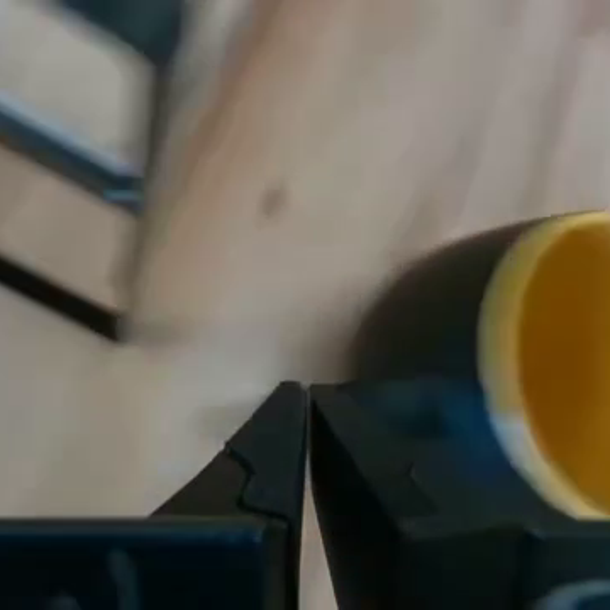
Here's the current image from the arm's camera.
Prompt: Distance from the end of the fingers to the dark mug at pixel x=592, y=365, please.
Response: Approx. 11.6cm

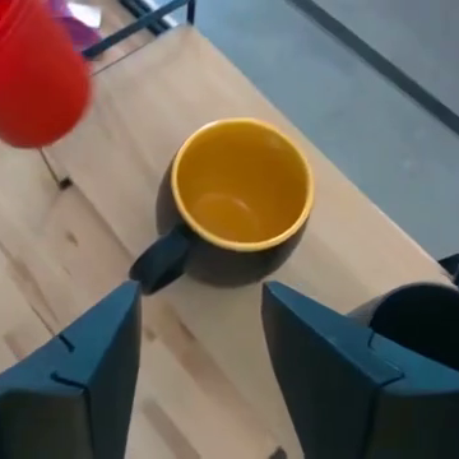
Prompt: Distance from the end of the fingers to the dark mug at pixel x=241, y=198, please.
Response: Approx. 24.0cm

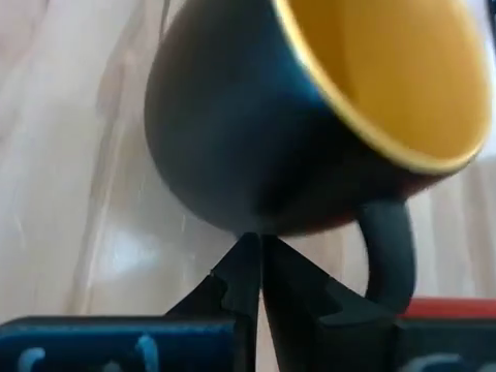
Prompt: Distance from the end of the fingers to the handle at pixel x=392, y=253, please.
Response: Approx. 4.0cm

